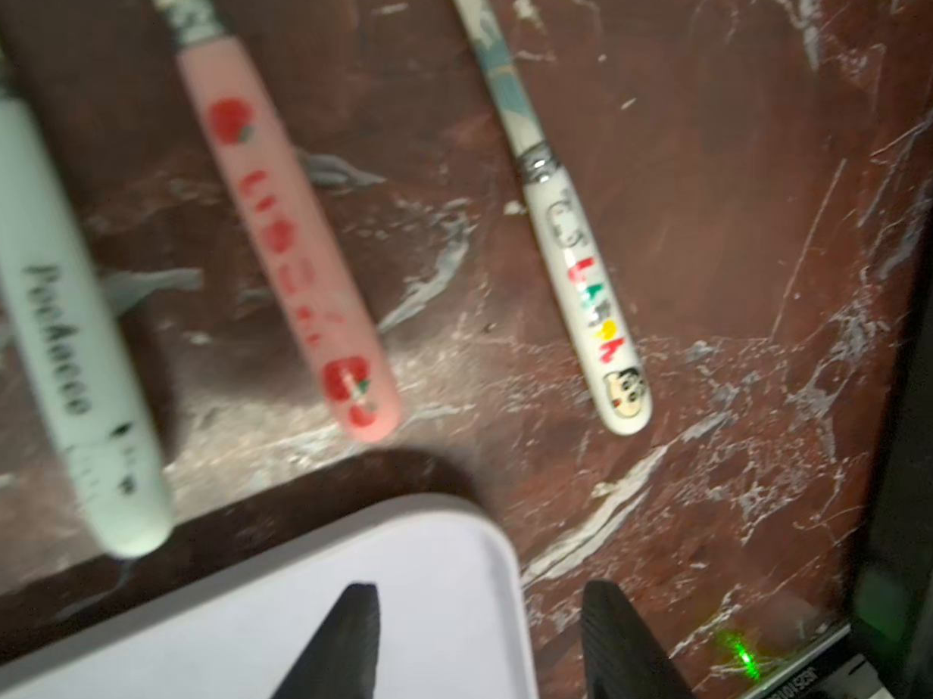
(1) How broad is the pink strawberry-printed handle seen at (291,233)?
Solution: 13 mm
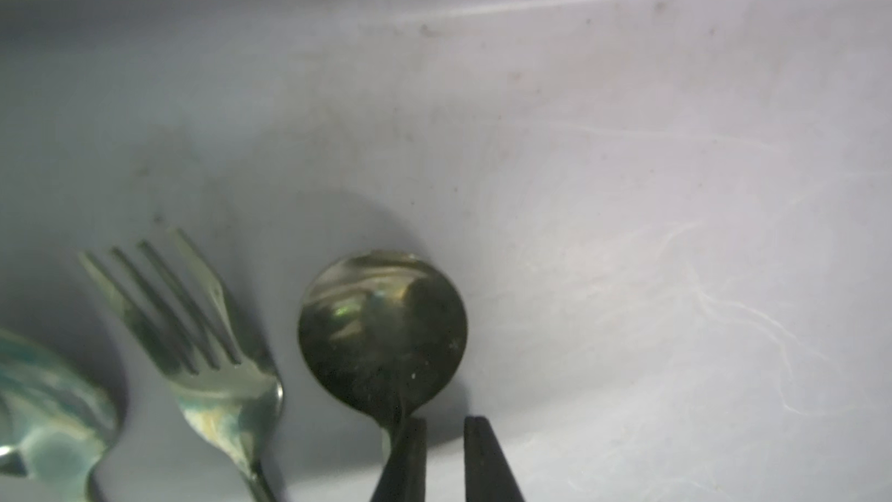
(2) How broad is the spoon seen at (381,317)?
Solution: 39 mm
